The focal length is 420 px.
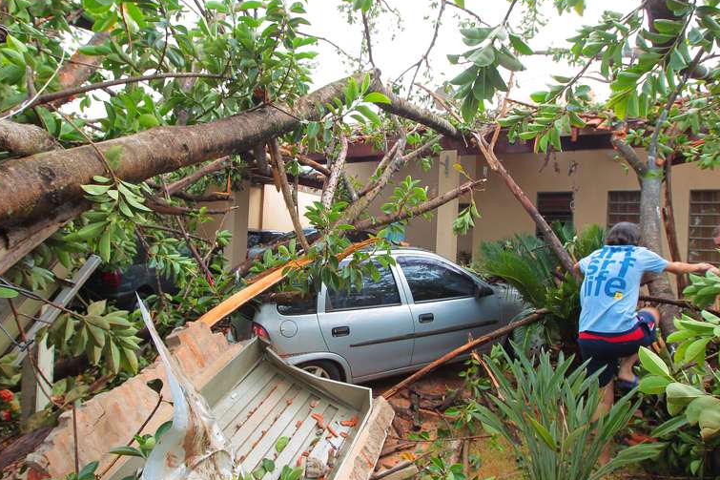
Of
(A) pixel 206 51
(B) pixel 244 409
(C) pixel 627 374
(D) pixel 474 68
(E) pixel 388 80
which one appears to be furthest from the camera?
(E) pixel 388 80

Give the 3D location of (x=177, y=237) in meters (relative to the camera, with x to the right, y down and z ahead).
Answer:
(-1.80, -0.03, 4.09)

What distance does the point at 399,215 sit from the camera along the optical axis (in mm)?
3958

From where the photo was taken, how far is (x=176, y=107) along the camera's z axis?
2.15m

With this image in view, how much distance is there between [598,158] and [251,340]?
23.3 ft

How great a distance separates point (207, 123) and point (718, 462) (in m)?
3.20

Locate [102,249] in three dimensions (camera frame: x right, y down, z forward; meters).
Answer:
(-0.82, 0.03, 1.33)

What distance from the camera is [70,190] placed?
3.96 ft

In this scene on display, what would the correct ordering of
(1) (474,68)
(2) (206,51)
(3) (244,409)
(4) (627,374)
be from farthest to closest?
(4) (627,374), (3) (244,409), (2) (206,51), (1) (474,68)

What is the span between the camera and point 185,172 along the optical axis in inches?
190

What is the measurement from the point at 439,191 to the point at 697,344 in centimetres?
680

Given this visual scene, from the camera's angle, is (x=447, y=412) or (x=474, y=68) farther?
(x=447, y=412)

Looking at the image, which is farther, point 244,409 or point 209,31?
point 244,409

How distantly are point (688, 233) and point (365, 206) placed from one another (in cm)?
601

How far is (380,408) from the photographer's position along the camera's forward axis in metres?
2.98

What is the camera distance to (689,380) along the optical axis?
224 centimetres

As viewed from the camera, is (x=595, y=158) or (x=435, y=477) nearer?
(x=435, y=477)

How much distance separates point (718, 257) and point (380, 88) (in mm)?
6893

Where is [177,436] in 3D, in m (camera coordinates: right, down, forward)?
(-0.46, 0.49, 1.05)

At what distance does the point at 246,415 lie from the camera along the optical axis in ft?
8.90

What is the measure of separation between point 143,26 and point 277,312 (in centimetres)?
259

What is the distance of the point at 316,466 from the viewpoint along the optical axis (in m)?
2.41

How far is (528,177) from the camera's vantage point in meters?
8.30
